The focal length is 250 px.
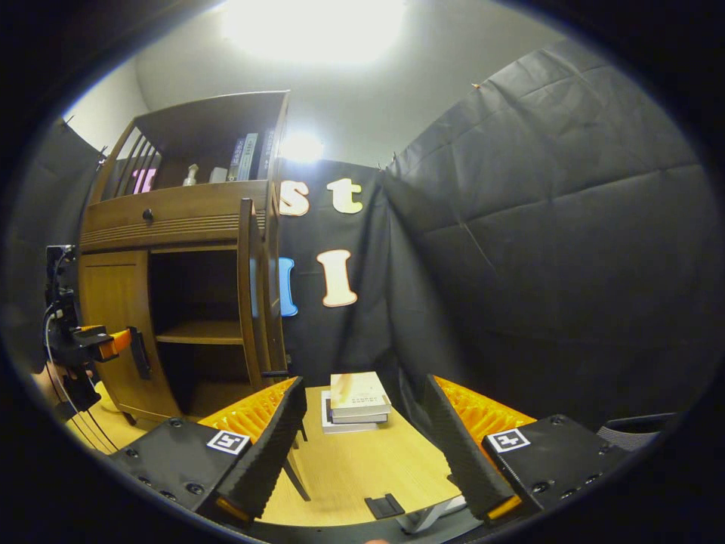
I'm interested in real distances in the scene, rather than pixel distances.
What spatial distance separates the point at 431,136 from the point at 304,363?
1370mm

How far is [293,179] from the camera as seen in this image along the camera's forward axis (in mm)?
1273

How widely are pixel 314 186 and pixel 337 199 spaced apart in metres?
0.164

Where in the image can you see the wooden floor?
[363,468]

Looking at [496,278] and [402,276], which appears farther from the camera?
[402,276]

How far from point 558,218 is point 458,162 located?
0.476 m

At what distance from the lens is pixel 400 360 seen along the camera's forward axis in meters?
1.099

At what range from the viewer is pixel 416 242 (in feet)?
3.374

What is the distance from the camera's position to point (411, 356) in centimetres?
101.5

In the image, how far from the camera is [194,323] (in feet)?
1.827

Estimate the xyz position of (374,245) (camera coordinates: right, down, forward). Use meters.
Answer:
(0.064, -0.163, 1.329)

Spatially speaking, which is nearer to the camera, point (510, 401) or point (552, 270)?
point (552, 270)

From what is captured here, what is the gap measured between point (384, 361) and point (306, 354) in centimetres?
41.1

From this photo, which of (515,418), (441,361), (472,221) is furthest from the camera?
(441,361)

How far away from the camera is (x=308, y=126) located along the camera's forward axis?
1311 millimetres

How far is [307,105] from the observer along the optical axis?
117.4cm

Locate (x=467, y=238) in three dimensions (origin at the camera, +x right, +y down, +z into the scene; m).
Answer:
(0.328, -0.121, 0.707)

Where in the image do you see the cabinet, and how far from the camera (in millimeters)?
[174,219], 403 millimeters

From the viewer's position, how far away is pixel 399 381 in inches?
42.02
